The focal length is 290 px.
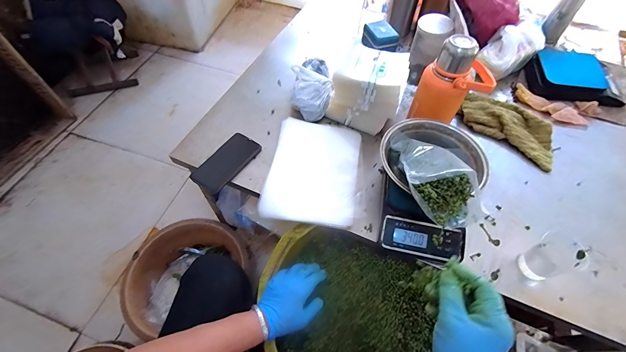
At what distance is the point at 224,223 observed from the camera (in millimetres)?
897

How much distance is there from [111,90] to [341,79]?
118.9 cm

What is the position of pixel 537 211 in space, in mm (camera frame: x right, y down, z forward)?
(451, 70, 586)

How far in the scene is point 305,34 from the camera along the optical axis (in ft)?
3.005

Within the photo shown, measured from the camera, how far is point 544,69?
76.6 centimetres

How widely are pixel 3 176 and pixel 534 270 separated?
1584 mm

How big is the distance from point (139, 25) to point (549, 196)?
65.20 inches

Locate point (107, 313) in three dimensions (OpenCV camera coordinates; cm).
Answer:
(-60.7, 40.8, 86.1)

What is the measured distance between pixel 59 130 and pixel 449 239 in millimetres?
1422

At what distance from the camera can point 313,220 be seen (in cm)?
56.7

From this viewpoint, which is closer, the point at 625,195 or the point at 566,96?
the point at 625,195

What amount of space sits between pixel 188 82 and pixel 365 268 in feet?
3.901

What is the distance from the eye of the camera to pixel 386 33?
70.0 cm

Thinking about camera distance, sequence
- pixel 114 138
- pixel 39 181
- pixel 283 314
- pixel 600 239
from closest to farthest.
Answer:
pixel 283 314
pixel 600 239
pixel 39 181
pixel 114 138

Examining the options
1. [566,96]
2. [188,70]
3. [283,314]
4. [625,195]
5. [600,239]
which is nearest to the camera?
[283,314]

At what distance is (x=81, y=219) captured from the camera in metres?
1.018

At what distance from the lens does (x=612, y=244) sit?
532mm

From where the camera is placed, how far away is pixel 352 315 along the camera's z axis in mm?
520

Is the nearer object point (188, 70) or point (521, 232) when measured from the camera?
point (521, 232)

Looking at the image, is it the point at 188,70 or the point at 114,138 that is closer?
the point at 114,138

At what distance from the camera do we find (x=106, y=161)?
1.122 metres

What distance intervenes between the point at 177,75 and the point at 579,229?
152.0 centimetres

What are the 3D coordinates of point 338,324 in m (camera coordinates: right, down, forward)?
(0.045, 0.259, 0.507)
